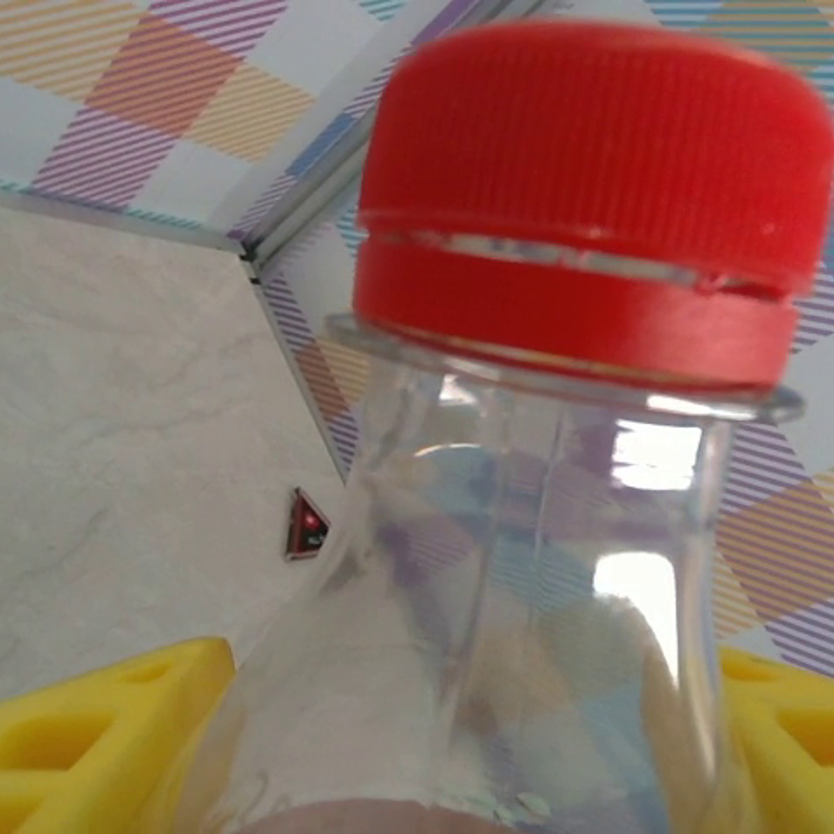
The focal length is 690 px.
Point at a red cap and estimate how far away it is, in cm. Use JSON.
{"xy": [662, 146], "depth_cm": 6.1}
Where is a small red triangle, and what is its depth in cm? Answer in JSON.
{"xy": [308, 530], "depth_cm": 55.9}
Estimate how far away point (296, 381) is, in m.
0.695
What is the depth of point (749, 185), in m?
0.063
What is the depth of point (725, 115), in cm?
6.1
